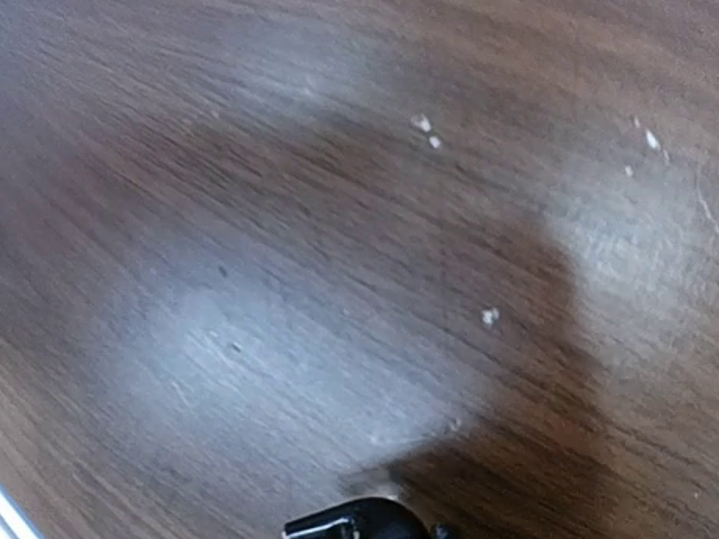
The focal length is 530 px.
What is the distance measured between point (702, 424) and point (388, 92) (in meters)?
0.097

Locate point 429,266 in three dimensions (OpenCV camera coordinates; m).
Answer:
(0.014, -0.001, 0.108)

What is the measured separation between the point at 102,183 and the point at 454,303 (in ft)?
0.355

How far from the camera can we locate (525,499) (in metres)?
0.099

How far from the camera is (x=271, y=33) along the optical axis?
125 millimetres

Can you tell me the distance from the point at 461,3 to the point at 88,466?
16.7 cm

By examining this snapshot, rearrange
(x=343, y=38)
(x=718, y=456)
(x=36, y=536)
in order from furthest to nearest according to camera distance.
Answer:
1. (x=36, y=536)
2. (x=343, y=38)
3. (x=718, y=456)

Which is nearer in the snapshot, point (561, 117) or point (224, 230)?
point (561, 117)

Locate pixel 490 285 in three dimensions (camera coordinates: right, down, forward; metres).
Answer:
(0.026, 0.003, 0.104)

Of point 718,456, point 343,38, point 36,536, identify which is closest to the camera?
point 718,456

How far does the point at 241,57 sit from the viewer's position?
0.128 metres

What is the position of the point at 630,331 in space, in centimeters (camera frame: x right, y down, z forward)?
(5.2, 1.2, 9.3)

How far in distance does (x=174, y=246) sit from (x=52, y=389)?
0.072 meters

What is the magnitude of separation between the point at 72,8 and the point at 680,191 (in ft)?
0.648

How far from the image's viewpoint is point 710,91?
0.287 feet

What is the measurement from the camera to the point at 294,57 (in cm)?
12.2

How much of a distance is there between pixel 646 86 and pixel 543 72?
2.2 cm

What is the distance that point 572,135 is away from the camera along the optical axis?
9.8 centimetres

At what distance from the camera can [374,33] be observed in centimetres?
11.4

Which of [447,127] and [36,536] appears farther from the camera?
[36,536]

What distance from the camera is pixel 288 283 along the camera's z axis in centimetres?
12.0

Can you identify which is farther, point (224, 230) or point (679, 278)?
point (224, 230)

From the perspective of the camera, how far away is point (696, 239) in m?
0.089
